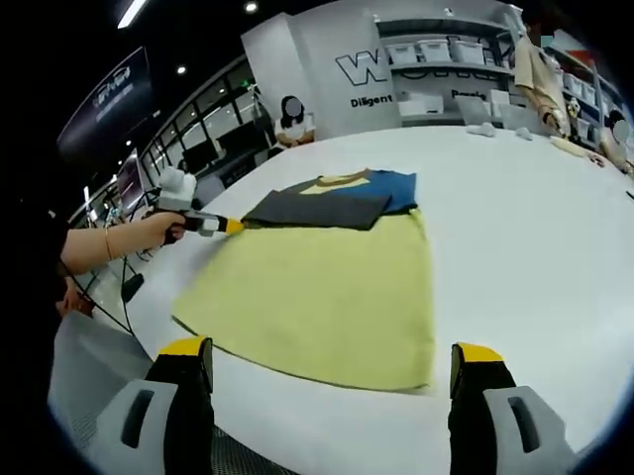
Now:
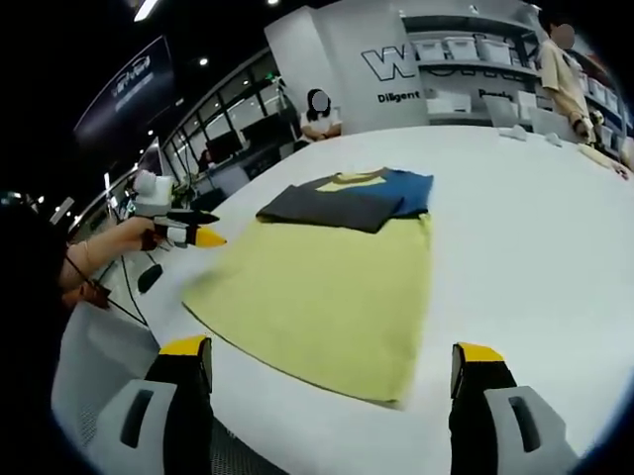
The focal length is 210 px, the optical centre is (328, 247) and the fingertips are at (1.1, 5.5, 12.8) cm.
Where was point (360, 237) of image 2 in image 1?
[353, 235]
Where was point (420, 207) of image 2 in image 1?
[409, 203]
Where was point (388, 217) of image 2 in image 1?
[380, 214]
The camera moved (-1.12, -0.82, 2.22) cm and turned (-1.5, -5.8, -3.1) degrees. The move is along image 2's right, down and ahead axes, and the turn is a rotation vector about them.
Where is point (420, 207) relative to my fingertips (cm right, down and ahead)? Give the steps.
In image 1: (409, 203)
Lens distortion: too large to triangulate
Estimated depth ≈ 28.1 cm
Right of the camera ≈ 13.4 cm
Down from the camera ≈ -5.9 cm
From the fingertips = (right, down, depth) - fingertips = (13.4, -5.9, 28.1) - (1.1, 5.5, 12.8) = (12.3, -11.4, 15.3) cm
Between the fingers? no
